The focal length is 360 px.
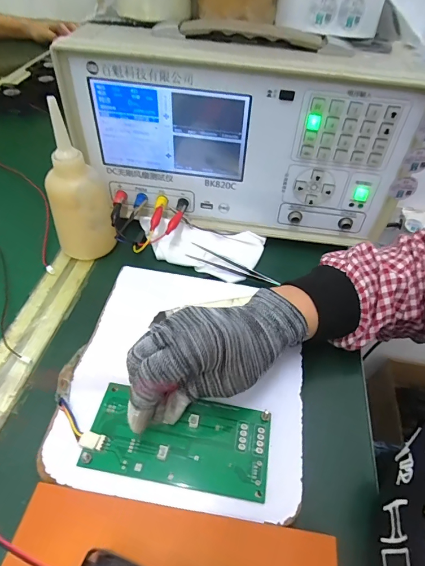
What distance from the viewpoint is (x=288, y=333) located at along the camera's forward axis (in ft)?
0.919

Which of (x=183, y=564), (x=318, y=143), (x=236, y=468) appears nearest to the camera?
(x=183, y=564)

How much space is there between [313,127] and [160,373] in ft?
0.889

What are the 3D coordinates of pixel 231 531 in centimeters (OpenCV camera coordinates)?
(1.3, 16.0, 23.1)

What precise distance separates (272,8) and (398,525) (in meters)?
0.464

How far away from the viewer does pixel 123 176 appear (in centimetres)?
42.0

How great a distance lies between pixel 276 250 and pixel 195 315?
21.6cm

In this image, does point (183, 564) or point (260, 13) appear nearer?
point (183, 564)

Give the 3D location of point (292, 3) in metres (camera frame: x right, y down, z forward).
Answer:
(0.079, -0.277, 0.360)

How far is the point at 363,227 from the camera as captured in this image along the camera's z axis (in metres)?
0.420

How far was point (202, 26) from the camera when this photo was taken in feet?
1.167

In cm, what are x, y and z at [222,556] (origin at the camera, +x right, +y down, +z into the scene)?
(0.6, 16.7, 21.9)

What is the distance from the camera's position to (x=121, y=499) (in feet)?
0.801

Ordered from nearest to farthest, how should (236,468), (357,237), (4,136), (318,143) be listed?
(236,468)
(318,143)
(357,237)
(4,136)

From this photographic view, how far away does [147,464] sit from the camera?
0.263 meters

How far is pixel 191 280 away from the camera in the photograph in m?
0.391

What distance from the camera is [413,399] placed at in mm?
909

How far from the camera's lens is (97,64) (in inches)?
13.33

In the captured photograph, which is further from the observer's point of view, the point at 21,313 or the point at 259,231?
the point at 259,231

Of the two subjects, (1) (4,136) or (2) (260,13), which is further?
(1) (4,136)

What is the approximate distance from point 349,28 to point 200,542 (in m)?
0.452

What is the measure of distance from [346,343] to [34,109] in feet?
2.266

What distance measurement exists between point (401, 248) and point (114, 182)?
0.319 m
